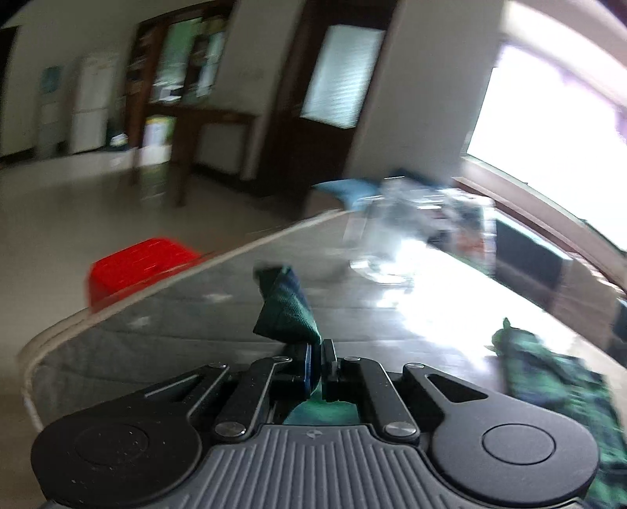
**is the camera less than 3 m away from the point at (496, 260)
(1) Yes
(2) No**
(1)

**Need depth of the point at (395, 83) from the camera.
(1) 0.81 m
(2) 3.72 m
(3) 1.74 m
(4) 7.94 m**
(3)

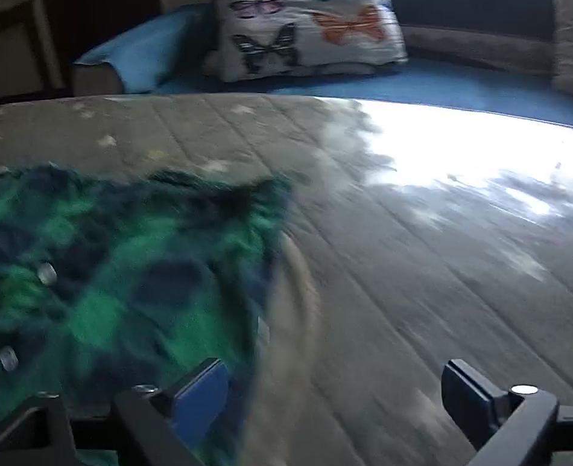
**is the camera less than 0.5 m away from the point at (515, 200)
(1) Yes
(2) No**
(1)

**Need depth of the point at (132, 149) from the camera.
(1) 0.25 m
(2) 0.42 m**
(2)

